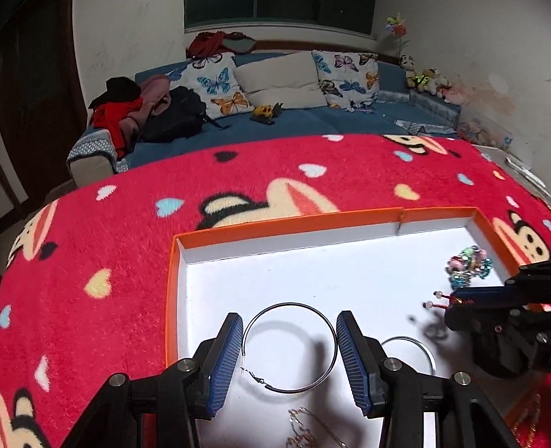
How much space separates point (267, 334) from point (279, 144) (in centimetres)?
25.9

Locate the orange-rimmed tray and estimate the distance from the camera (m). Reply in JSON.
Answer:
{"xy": [290, 224], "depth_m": 0.176}

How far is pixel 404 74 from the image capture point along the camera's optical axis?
5.646 feet

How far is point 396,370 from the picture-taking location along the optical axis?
6.4cm

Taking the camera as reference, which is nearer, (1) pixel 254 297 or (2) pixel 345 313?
(2) pixel 345 313

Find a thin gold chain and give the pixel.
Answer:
(302,439)

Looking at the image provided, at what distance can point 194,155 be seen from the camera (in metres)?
0.309

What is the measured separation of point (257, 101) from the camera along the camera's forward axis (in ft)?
4.614

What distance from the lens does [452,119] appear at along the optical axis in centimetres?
144.0

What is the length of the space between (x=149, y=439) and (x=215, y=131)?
1247mm

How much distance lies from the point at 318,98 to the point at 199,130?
86.7 cm

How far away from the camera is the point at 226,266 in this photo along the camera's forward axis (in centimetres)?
17.6

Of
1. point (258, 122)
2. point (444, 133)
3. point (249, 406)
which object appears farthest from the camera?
point (444, 133)

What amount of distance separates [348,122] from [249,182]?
1.272 meters

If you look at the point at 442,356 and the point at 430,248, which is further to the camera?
the point at 430,248

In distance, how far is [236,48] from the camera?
1.373m

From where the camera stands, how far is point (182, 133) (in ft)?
3.585

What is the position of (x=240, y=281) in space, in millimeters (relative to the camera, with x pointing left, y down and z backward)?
(25, 40, -167)

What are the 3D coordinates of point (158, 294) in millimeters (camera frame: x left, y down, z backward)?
(88, 50, -162)

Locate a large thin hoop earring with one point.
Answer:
[293, 304]
